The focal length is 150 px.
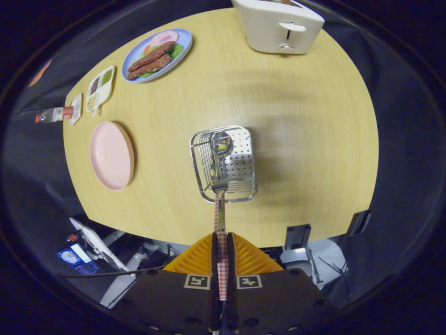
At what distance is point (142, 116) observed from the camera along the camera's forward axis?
0.964 ft

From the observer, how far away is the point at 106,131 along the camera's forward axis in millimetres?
315

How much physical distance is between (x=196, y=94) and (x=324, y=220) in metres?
0.428

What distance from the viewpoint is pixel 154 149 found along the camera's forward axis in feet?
1.019

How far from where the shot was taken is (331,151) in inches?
9.21

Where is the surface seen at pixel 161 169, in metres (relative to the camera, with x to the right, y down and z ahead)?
(-0.139, 0.005, 0.321)

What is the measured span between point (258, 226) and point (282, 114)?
275 millimetres

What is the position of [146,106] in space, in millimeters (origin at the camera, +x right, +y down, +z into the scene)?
(-177, -163, 285)

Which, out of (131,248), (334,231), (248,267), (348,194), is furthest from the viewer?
(131,248)

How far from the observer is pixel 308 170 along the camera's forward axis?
0.256m

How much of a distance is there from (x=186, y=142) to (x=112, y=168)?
25.9cm

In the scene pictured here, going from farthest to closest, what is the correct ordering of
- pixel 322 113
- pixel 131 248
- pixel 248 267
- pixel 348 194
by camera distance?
1. pixel 131 248
2. pixel 348 194
3. pixel 322 113
4. pixel 248 267

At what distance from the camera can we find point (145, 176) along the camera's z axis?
0.337 metres

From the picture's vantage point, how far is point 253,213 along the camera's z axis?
0.305 meters

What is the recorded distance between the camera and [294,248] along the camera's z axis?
28.5 cm

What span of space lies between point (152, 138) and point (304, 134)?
31.1 cm

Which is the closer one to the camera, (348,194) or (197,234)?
(348,194)

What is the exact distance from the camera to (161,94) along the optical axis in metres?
0.270

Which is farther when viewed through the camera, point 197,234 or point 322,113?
point 197,234

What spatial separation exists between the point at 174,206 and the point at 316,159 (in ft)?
1.110

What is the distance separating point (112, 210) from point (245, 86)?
605 millimetres

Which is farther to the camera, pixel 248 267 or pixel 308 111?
pixel 308 111

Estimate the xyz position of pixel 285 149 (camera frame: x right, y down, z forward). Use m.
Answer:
(0.114, -0.037, 0.255)
